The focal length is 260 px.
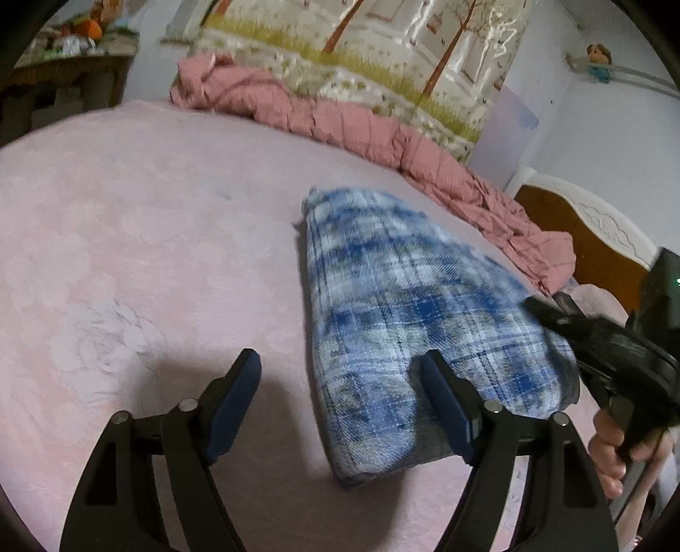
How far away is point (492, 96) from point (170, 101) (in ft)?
5.12

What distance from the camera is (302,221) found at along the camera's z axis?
0.29m

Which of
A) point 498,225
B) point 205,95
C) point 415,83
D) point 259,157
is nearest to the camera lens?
point 259,157

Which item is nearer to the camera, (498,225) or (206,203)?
(206,203)

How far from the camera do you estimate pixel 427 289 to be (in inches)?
5.88

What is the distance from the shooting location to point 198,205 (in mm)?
225

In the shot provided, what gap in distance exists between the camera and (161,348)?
11.0cm

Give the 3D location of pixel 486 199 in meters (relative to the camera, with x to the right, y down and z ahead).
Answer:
(0.546, -0.310, 0.815)

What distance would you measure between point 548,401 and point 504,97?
66.42 inches

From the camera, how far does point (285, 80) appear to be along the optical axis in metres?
0.90

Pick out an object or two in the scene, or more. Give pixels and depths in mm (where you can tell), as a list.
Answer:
- brown-and-white headboard [595,228]
- folded blue-and-white plaid garment [407,323]: 134 mm
- pink bedspread [148,254]: 152 mm
- landscape wall hanging [361,39]
- crumpled pink-red quilt [340,122]: 804 mm

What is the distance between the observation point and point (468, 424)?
6.6 centimetres

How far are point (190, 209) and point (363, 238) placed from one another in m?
0.17

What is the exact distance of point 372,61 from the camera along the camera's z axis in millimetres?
814

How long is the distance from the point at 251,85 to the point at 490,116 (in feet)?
4.16

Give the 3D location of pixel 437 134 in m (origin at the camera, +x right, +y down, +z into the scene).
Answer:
(0.503, -0.752, 1.098)

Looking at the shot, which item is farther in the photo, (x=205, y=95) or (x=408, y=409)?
(x=205, y=95)

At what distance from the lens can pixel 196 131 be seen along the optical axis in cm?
43.3
